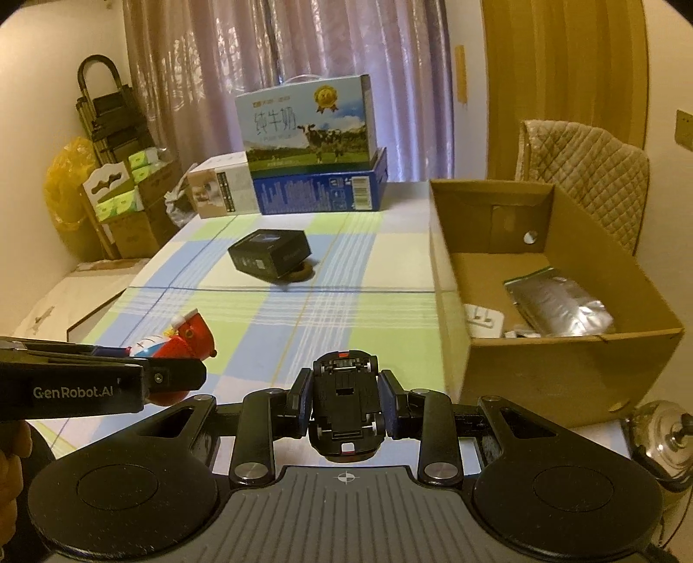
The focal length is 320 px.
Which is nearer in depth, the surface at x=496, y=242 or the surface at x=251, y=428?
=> The surface at x=251, y=428
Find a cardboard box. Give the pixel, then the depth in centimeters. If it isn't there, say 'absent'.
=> x=563, y=373, 19 cm
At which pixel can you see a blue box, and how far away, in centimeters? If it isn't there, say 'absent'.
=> x=321, y=191, 65 cm
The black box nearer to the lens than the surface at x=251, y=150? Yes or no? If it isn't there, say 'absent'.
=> Yes
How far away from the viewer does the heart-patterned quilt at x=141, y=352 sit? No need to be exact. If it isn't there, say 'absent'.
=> absent
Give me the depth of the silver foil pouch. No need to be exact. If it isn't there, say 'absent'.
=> 31 cm
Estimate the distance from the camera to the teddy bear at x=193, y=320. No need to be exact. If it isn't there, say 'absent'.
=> absent
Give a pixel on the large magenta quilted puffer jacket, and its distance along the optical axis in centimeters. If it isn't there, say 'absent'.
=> absent
